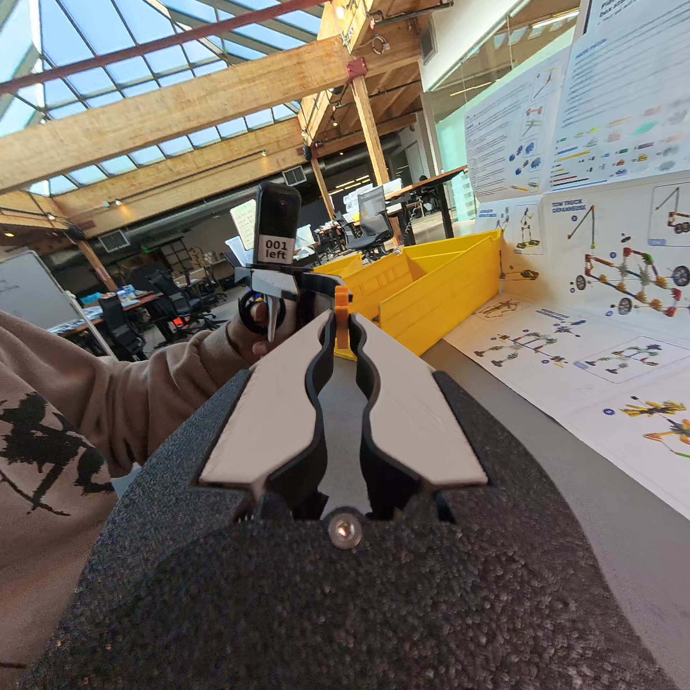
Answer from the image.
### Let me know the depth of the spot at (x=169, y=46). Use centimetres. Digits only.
393.1

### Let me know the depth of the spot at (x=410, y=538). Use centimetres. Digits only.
5.1

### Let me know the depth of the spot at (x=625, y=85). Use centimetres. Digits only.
26.3

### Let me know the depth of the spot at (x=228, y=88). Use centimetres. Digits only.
441.9

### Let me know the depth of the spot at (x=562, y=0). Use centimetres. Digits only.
311.6

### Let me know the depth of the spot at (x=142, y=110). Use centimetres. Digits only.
420.7

